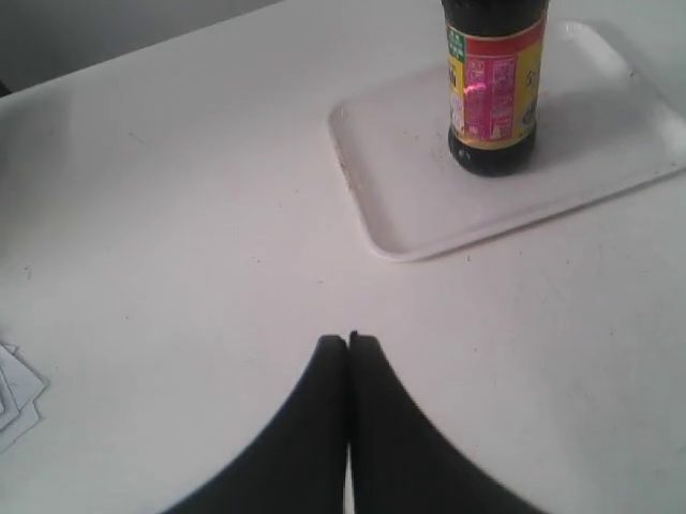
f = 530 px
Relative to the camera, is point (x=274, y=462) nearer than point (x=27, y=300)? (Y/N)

Y.

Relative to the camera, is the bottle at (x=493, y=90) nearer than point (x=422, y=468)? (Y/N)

N.

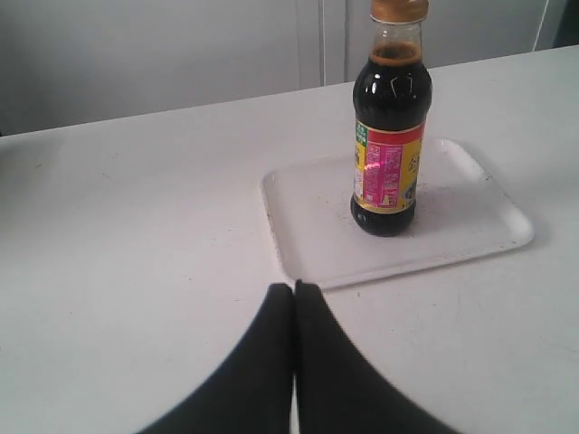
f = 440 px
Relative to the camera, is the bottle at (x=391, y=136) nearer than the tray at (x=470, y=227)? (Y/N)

Y.

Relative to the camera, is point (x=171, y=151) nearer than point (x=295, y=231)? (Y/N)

N.

